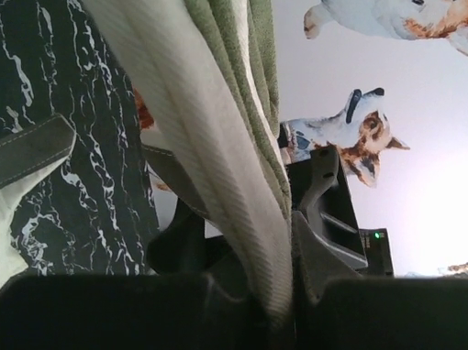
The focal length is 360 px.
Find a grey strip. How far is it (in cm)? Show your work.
Position in the image: (40, 145)
Edges: (23, 130), (41, 169)
Size in the image = √((41 - 23)² + (169 - 130)²) = 43 px
Actual size ≈ 3.7 cm
Distance from the camera = focal length × actual size / size in the image = 360 × 3.7 / 43 = 31.0 cm
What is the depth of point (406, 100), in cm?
59.5
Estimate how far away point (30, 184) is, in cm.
30.3
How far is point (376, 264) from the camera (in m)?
0.309
